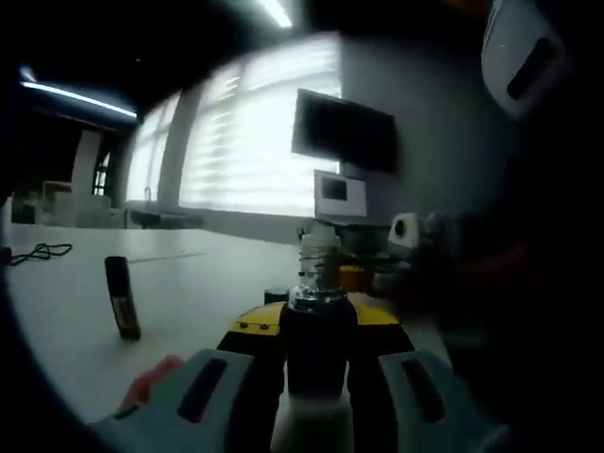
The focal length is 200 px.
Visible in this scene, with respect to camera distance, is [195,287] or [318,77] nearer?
[195,287]

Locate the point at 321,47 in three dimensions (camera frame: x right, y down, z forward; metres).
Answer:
(0.123, -1.633, 1.380)

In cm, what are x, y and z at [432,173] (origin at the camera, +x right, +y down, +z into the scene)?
(76.0, -28.3, 103.3)

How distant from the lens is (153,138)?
2.50 meters

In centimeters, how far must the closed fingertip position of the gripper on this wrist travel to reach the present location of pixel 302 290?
3.2

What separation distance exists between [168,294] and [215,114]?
7.235 feet

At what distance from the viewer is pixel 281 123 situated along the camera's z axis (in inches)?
59.73

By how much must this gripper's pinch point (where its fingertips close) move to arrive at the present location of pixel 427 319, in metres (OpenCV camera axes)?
(0.183, 0.101, 0.113)

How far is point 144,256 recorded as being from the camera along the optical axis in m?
0.43

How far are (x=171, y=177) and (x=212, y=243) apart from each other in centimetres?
208.7

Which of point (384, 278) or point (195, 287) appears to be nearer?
point (384, 278)

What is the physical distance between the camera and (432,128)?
1019 millimetres

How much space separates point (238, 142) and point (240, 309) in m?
1.75

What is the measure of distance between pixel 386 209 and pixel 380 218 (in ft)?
0.22

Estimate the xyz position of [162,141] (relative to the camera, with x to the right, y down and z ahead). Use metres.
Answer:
(-2.260, -1.218, 2.328)

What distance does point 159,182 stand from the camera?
2.29 m

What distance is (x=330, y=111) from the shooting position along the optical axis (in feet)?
3.14

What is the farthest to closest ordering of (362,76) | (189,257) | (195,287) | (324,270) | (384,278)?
(362,76), (189,257), (195,287), (384,278), (324,270)

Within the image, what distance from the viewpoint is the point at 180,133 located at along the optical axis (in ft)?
6.97

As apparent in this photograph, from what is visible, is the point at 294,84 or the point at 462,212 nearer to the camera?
the point at 462,212

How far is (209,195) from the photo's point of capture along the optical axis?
181.6 cm

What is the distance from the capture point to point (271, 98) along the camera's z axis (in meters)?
1.57

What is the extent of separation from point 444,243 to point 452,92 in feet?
4.70

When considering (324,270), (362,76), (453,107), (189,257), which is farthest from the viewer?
(362,76)

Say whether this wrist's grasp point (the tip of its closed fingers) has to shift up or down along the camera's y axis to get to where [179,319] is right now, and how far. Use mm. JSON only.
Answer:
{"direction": "down", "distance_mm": 85}

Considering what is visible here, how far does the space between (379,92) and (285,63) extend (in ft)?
3.39

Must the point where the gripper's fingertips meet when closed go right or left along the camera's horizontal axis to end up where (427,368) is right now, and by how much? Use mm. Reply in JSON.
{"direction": "right", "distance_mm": 46}
